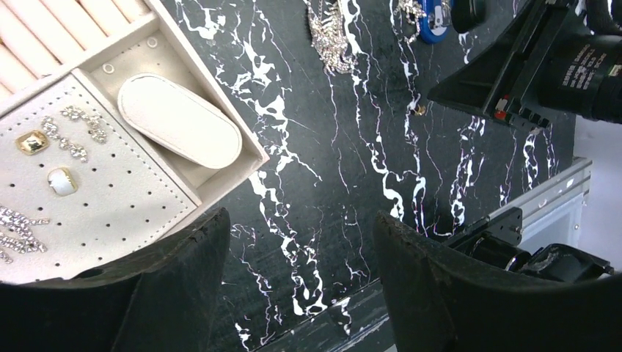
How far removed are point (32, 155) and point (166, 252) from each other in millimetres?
124

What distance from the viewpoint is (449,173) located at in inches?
16.16

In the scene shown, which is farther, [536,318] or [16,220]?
[16,220]

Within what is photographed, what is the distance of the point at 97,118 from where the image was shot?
6.52 inches

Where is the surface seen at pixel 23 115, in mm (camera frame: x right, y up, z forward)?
(-139, 31, 155)

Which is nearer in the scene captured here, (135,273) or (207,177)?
(135,273)

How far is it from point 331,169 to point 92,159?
214 mm

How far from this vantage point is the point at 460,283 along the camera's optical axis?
0.067 m

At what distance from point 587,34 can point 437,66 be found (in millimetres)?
137

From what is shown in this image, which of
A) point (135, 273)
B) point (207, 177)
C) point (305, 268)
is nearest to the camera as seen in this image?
point (135, 273)

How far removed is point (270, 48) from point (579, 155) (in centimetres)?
59.1

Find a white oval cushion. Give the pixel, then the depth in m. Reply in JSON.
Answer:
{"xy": [180, 121], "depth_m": 0.177}

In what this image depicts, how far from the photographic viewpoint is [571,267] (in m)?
0.353

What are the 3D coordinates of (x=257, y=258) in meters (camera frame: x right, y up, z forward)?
(-0.048, -0.080, 0.319)

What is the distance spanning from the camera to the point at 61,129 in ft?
0.531

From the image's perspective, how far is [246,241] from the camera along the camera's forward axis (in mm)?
308

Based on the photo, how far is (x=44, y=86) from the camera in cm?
15.3

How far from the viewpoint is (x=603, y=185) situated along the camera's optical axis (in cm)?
55.1
